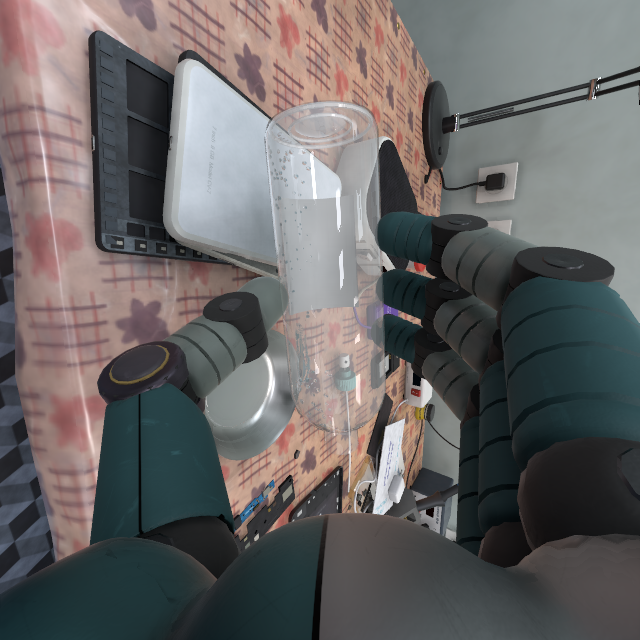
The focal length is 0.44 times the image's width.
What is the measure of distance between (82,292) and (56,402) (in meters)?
0.069

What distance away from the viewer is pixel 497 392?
0.110 meters

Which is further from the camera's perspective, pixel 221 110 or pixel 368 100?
pixel 368 100

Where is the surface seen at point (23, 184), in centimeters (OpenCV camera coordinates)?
(-16.3, -7.5, 16.4)

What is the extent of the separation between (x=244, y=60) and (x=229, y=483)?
0.380 meters

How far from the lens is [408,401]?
681 millimetres

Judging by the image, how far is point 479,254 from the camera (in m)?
0.124

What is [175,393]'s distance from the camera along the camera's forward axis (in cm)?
11.7

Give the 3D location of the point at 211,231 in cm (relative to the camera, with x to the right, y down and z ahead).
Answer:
(-7.4, -6.0, 20.3)

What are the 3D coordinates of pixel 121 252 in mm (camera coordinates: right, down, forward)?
(-124, -42, 186)

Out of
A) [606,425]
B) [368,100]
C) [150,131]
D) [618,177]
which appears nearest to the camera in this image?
[606,425]

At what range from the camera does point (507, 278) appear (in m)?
0.112

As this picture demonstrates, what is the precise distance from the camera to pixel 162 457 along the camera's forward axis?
0.091m

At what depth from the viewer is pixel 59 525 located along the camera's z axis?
7.99 inches

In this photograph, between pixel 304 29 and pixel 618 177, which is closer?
pixel 304 29

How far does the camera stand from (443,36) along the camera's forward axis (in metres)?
0.760

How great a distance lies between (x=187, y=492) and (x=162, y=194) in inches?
7.60

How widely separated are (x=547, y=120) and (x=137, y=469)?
0.946 meters

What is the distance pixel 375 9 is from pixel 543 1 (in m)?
0.530

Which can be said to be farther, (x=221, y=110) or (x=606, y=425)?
(x=221, y=110)

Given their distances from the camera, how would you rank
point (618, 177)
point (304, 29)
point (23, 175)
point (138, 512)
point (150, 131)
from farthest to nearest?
point (618, 177)
point (304, 29)
point (150, 131)
point (23, 175)
point (138, 512)

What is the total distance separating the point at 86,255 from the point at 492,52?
967mm

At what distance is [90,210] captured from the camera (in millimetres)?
177
